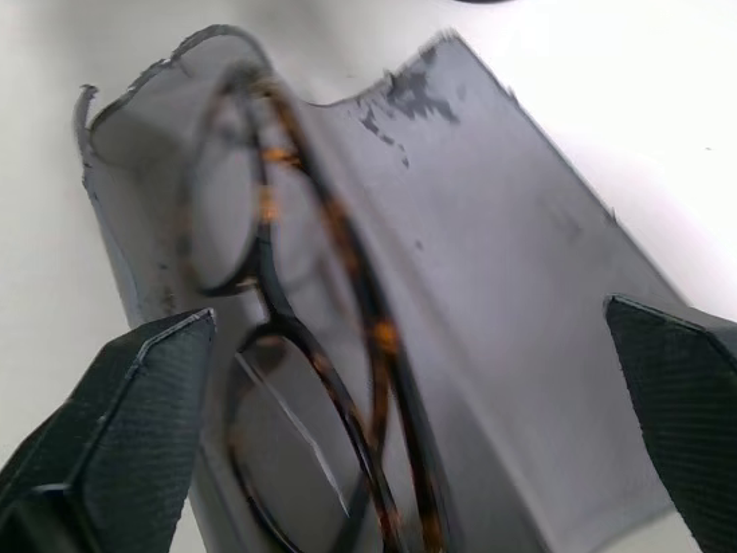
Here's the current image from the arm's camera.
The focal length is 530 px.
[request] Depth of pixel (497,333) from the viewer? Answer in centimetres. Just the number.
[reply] 14.4
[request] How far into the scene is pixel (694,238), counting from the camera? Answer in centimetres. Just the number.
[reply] 16.3
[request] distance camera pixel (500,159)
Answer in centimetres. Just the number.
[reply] 17.7
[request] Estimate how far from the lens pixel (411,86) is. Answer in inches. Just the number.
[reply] 7.6
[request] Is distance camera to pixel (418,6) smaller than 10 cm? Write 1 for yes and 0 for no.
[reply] 0
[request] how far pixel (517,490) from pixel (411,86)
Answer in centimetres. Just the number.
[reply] 14.0
